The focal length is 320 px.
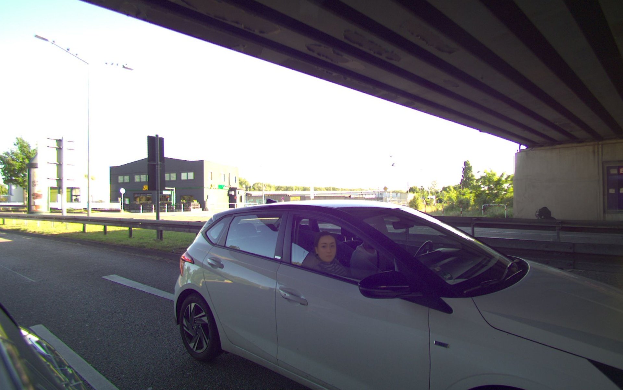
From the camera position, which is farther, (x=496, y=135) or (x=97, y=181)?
(x=97, y=181)

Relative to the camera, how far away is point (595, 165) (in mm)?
18935

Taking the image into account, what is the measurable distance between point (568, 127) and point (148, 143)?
65.1ft

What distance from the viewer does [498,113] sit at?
15392 mm

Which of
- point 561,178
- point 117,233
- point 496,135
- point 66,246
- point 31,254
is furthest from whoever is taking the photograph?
point 561,178

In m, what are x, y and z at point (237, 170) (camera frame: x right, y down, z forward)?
(-12.35, -4.05, 57.50)

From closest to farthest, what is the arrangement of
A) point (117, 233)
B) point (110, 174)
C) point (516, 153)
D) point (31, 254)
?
point (31, 254) → point (117, 233) → point (516, 153) → point (110, 174)

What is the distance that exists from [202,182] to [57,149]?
2700 cm

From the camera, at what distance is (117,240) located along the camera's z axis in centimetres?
1073

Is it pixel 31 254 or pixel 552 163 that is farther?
pixel 552 163

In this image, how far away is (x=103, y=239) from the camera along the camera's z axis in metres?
11.4

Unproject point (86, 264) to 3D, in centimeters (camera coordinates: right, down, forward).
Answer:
(-531, 165, 780)

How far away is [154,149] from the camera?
1106 cm

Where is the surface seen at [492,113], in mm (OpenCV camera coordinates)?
(8688, -3620, 15106)

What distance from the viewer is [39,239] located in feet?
45.0

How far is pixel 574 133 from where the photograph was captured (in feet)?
66.0

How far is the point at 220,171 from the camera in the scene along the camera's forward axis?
52294mm

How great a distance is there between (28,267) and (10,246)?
5695 mm

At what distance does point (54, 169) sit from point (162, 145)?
47.7 ft

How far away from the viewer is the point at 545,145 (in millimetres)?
21072

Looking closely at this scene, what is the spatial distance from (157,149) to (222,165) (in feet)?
140

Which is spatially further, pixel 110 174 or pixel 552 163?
pixel 110 174

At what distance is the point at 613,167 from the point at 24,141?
61.0 metres
